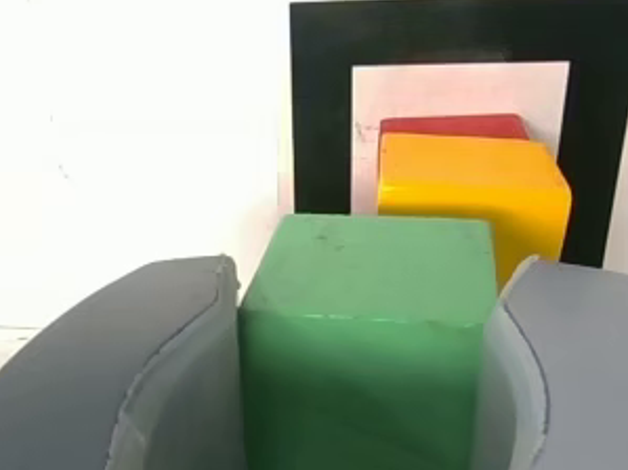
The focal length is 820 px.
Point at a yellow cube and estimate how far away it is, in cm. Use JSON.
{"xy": [507, 183], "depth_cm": 17.6}
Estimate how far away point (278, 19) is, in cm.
23.9
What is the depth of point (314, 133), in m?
0.253
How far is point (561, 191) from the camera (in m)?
0.172
